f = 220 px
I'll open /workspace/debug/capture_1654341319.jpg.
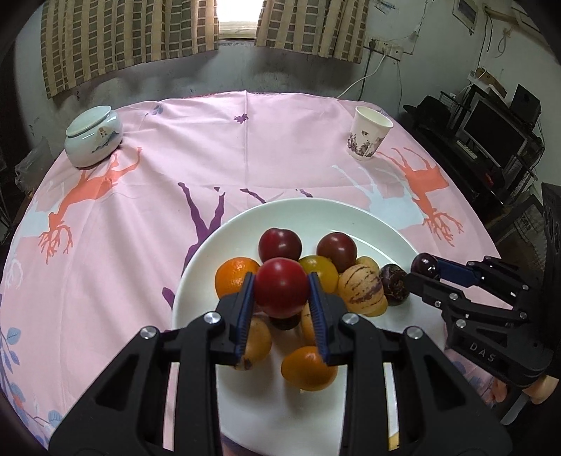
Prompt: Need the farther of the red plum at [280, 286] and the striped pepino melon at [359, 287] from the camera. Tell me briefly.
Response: The striped pepino melon is the more distant one.

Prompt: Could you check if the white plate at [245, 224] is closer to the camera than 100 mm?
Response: Nope.

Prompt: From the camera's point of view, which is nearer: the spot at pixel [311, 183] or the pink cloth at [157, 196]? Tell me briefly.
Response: The pink cloth at [157, 196] is closer.

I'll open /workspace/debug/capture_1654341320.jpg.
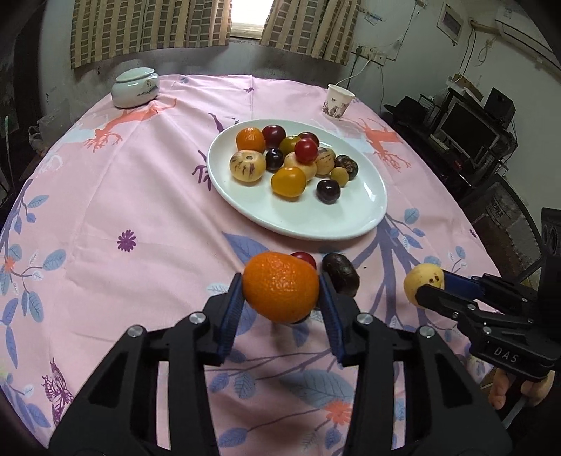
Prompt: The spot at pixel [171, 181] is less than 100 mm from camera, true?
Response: Nope.

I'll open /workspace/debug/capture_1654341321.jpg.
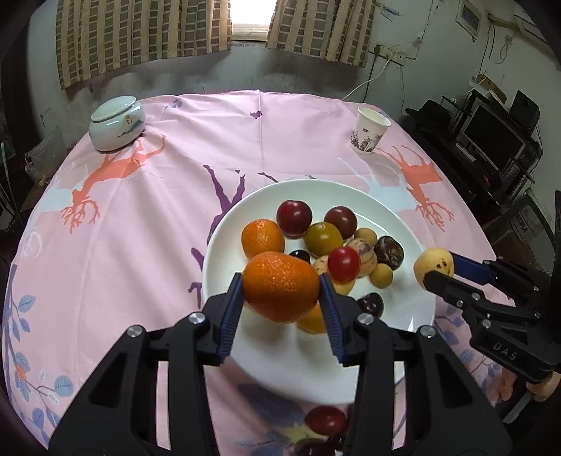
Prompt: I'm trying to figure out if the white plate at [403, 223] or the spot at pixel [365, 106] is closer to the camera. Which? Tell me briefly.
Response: The white plate at [403, 223] is closest.

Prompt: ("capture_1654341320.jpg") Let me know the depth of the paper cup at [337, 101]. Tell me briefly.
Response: Roughly 453 mm from the viewpoint.

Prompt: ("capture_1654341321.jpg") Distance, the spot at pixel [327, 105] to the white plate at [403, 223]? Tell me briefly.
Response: ~420 mm

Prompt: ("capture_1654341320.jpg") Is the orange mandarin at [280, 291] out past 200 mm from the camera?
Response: Nope.

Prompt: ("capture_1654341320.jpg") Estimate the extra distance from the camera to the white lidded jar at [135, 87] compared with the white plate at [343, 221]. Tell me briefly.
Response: Something like 82 mm.

